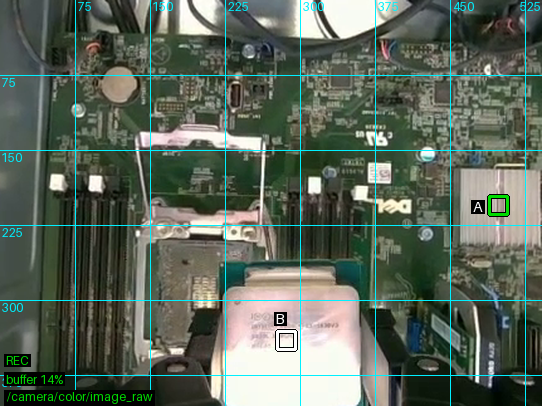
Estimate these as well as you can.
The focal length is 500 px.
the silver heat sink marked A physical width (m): 0.046
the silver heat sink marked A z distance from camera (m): 0.265
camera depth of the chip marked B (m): 0.154
